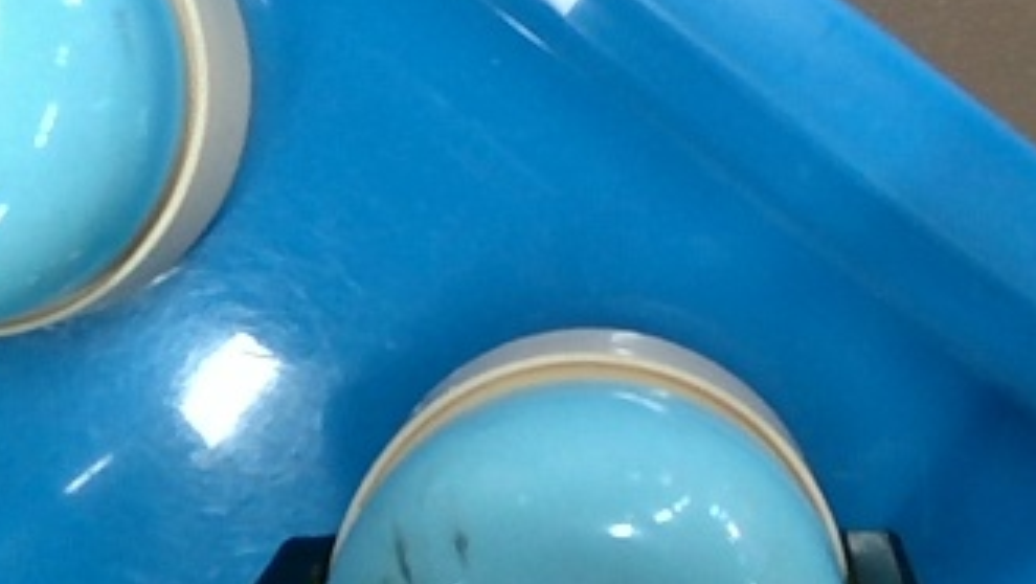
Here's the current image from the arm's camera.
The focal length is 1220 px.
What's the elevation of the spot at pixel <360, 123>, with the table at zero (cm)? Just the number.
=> 0.0
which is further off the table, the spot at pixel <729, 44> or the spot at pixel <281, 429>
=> spot at pixel <729, 44>
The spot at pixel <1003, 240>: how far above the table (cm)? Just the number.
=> 3.2
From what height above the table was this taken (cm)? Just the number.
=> 16.2
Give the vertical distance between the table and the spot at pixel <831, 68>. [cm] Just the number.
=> 3.2
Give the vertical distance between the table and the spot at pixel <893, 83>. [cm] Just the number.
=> 3.2
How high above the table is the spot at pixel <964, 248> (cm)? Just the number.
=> 3.2
